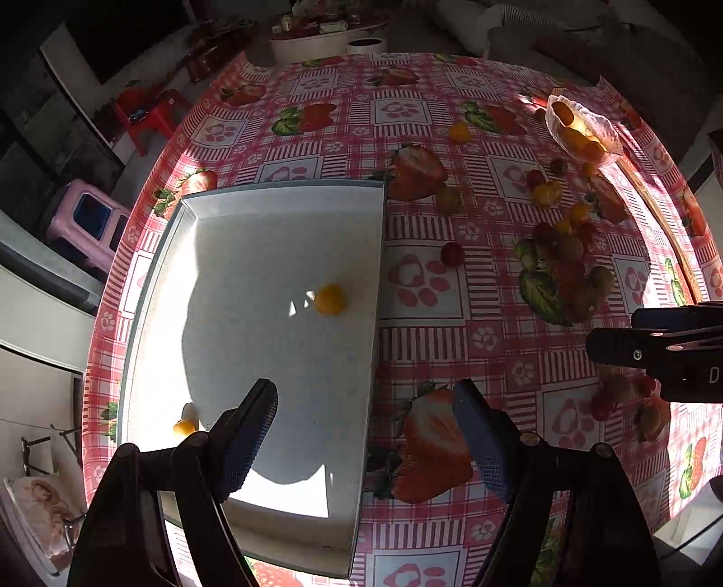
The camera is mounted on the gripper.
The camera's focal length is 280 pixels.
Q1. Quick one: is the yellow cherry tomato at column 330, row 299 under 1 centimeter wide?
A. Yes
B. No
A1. B. No

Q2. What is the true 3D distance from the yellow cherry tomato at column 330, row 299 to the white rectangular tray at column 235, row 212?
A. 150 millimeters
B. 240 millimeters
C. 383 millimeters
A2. A. 150 millimeters

